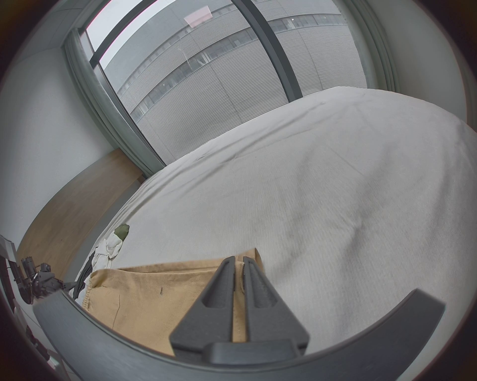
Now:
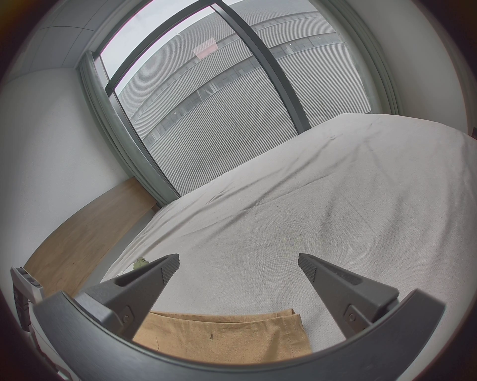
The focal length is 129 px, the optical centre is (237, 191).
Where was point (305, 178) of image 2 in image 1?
[287, 133]
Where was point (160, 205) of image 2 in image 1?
[146, 175]
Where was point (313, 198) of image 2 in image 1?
[293, 146]
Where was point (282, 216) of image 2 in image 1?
[259, 164]
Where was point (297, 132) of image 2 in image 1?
[289, 101]
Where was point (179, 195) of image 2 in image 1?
[166, 164]
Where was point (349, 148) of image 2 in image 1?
[337, 110]
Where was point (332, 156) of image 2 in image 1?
[319, 115]
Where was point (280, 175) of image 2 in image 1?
[263, 133]
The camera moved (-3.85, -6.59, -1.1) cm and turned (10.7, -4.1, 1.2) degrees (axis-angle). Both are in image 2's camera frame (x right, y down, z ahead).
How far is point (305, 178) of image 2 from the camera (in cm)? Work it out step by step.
Match in image 1: (287, 133)
Lens distortion: too large to triangulate
Depth ≈ 35.5 cm
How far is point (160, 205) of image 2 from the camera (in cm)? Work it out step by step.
Match in image 1: (146, 175)
Lens distortion: too large to triangulate
Depth ≈ 129.7 cm
